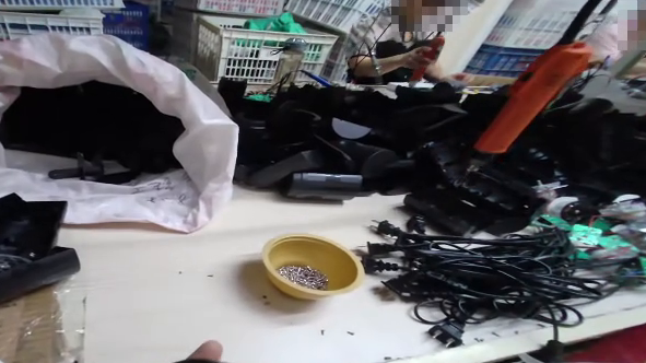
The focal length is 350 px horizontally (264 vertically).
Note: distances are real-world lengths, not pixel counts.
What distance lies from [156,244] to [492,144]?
466 millimetres

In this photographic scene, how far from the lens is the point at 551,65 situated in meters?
0.465

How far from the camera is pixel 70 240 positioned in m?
0.349

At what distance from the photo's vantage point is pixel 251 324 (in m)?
0.332

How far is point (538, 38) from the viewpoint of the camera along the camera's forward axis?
2.584 m

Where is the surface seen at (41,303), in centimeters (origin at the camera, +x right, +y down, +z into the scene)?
(-26.7, 15.8, 26.1)

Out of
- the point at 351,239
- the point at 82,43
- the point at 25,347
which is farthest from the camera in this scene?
the point at 351,239

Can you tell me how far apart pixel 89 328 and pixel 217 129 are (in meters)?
0.322

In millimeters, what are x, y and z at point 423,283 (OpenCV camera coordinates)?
(110, 159, 449)

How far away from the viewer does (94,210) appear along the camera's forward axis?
38.4 cm

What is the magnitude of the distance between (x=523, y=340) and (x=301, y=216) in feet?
0.990

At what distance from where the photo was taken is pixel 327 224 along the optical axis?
54.4 cm

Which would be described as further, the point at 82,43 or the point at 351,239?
the point at 351,239

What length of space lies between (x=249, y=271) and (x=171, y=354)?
0.497 ft

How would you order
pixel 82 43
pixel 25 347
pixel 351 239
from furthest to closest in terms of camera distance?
pixel 351 239 → pixel 82 43 → pixel 25 347

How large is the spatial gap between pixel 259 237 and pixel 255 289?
0.349ft

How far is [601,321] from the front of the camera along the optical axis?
50.8 cm

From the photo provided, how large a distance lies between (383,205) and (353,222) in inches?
3.91

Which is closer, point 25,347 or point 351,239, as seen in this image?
point 25,347

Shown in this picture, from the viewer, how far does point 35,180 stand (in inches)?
15.34

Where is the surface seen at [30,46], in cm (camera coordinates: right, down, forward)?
(-27.9, -18.2, 28.6)

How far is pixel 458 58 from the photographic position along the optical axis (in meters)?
2.709
